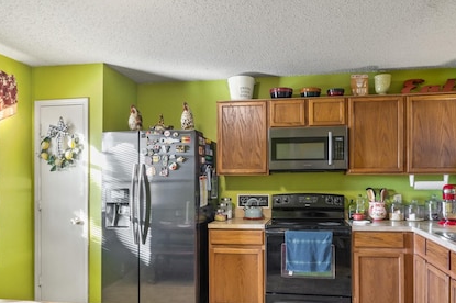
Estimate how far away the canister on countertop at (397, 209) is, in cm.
342.0
